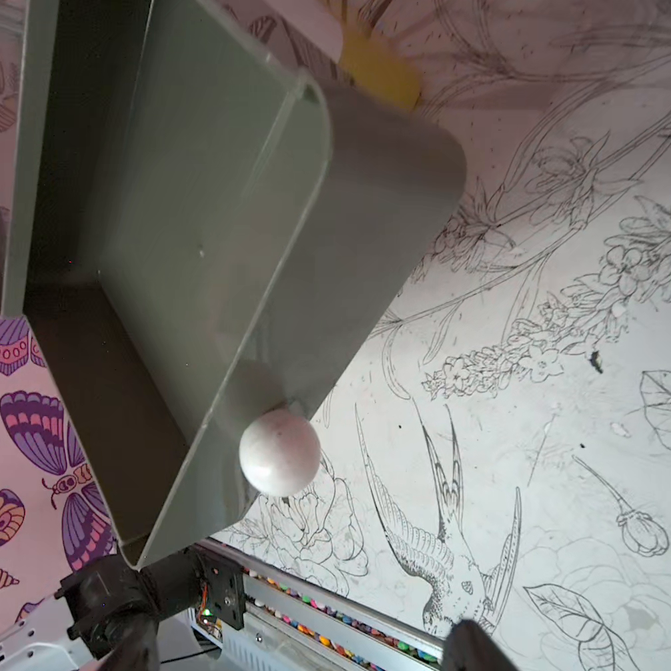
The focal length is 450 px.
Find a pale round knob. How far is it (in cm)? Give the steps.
Location: (281, 440)
Edge pixels: (261, 416), (299, 492)
Size in pixels = √((299 − 261)² + (492 − 416)²) = 85 px
True size ≈ 2.7 cm
Depth = focal length × true size ÷ size in pixels = 450 × 2.7 ÷ 85 = 14.3 cm
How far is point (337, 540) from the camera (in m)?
0.389
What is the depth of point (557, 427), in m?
0.248
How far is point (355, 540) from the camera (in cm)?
37.2
